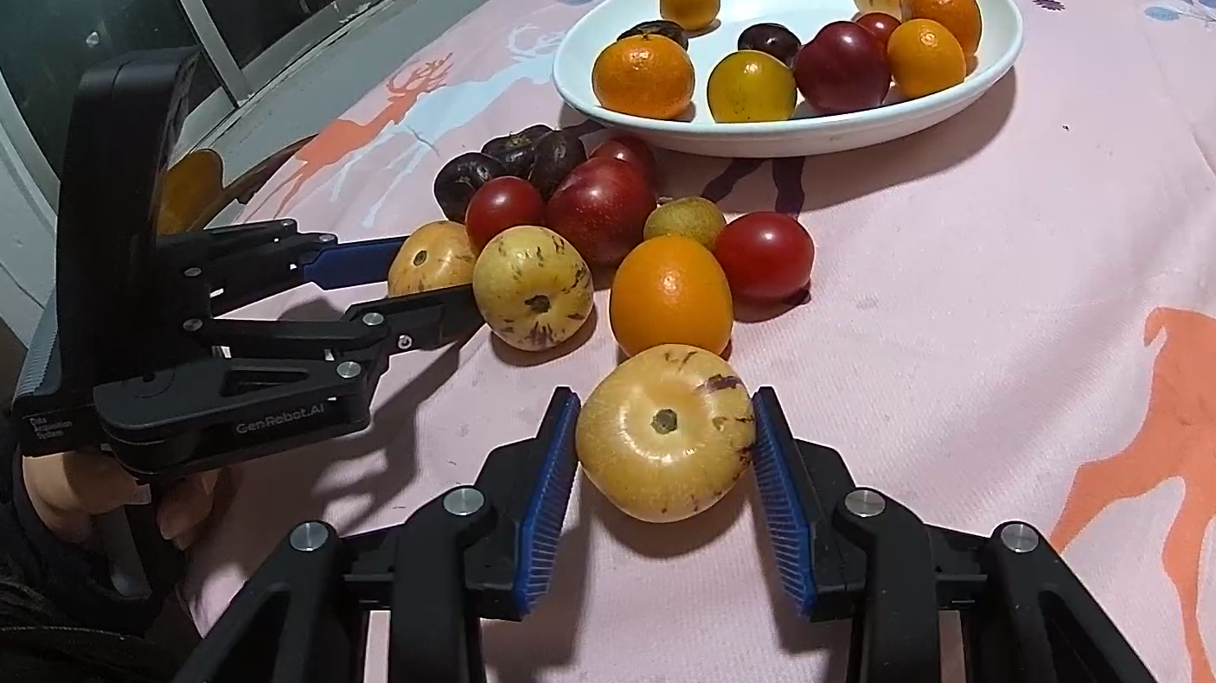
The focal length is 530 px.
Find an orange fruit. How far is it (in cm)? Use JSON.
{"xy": [642, 74], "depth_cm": 22.2}
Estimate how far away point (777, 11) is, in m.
0.320
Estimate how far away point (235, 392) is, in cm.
10.3
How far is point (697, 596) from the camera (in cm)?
11.1
